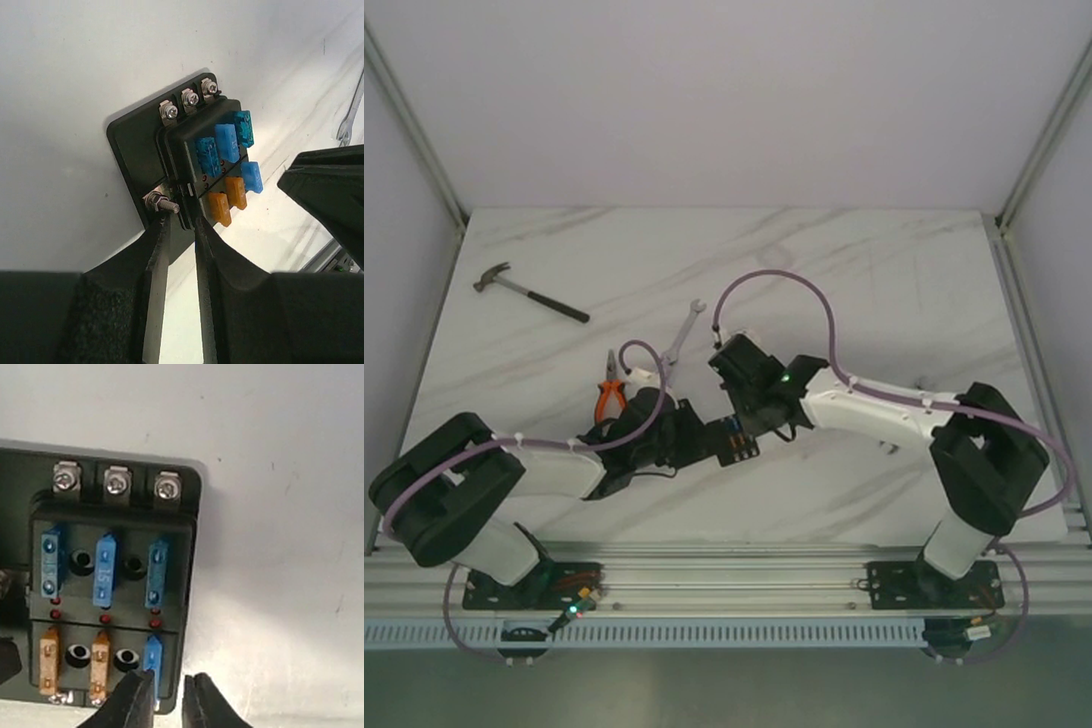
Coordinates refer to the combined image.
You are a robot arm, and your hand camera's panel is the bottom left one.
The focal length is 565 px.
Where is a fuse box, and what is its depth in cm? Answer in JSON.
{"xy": [102, 589], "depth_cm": 16.8}
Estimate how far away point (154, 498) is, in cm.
17.4
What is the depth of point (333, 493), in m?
0.177
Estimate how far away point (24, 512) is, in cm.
17.5
